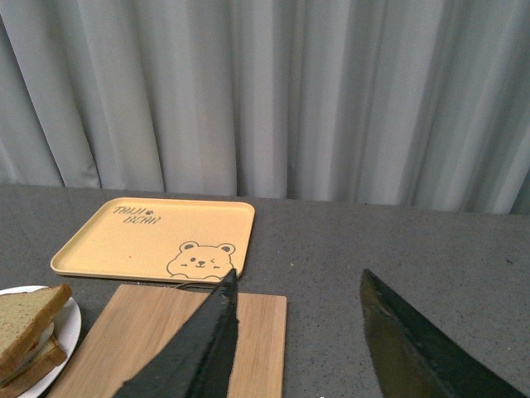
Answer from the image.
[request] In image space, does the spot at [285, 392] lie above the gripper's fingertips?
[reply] no
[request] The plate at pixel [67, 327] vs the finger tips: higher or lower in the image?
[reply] lower
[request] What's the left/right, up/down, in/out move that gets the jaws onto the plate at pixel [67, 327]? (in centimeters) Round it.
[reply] left 25 / down 26 / forward 19
